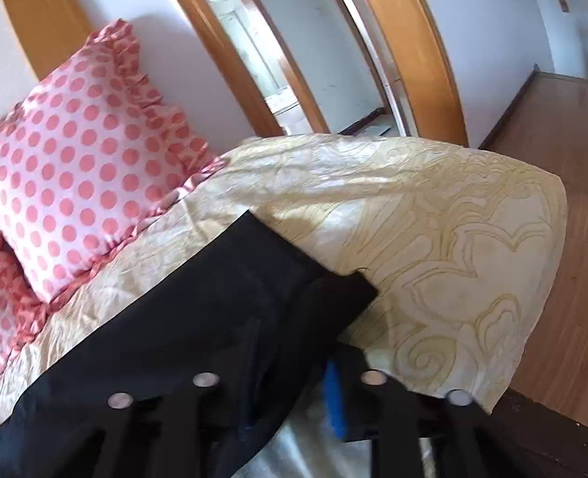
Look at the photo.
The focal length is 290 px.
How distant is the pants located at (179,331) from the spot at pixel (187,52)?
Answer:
63.4 centimeters
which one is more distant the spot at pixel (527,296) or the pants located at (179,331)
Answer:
the pants located at (179,331)
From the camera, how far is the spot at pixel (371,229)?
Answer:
16.9 centimeters
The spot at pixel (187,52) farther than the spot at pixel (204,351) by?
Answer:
37.9 centimeters
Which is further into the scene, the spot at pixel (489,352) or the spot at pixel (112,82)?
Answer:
the spot at pixel (112,82)
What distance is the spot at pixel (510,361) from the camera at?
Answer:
8.0 centimeters
